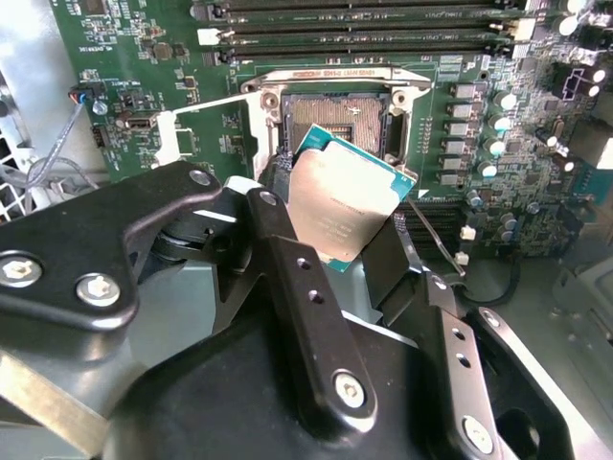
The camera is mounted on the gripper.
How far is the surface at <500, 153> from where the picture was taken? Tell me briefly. Somewhere near 22 centimetres.
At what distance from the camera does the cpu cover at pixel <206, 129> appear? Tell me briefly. That's 22 centimetres.
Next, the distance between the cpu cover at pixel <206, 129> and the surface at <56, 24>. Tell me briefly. I'd say 9 centimetres.
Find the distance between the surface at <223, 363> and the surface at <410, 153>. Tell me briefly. 19 centimetres
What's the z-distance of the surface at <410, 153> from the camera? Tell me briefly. Approximately 23 centimetres.
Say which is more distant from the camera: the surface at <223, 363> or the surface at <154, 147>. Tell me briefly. The surface at <154, 147>, it's more distant.
